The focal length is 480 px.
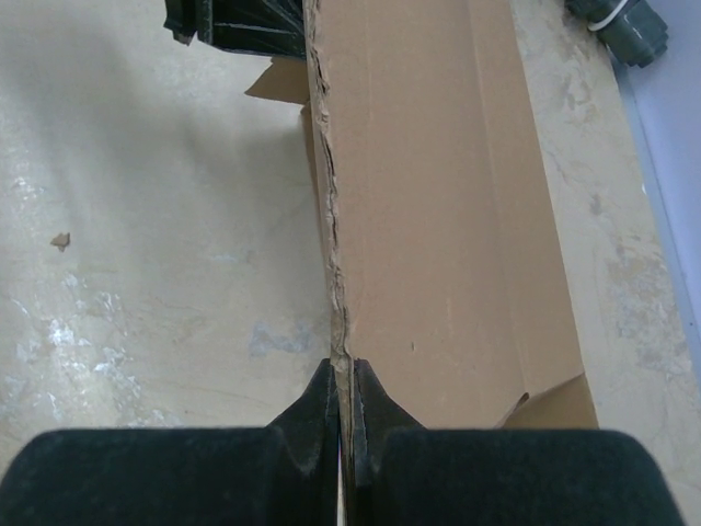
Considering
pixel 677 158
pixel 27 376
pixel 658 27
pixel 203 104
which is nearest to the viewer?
pixel 27 376

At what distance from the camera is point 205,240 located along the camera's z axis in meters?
0.430

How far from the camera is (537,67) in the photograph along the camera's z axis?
0.522m

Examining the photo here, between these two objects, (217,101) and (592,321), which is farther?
(592,321)

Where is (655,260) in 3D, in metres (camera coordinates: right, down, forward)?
(0.345, -0.003, 0.531)

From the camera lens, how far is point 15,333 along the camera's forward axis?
0.392m

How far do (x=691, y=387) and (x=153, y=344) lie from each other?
0.571 metres

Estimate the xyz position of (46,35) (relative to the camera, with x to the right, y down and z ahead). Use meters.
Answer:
(-0.269, -0.201, 0.419)

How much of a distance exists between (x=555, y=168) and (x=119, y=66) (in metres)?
0.447

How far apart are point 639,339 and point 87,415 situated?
1.821ft

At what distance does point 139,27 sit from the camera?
1.431 ft

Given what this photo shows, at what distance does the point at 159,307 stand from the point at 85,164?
140 mm

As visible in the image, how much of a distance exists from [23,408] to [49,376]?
3.1 centimetres

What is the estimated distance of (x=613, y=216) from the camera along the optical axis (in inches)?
20.66

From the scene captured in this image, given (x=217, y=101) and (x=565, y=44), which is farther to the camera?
(x=565, y=44)

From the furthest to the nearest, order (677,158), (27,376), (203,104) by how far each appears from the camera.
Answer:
(677,158), (203,104), (27,376)

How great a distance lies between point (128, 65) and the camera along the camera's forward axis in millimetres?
431

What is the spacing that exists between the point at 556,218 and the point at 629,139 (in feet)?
0.451

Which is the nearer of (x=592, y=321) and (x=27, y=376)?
(x=27, y=376)

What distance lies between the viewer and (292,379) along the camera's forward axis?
0.434 metres

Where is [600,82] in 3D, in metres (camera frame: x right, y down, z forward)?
(0.285, -0.205, 0.538)

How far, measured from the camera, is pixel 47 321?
397mm

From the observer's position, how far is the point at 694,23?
486mm
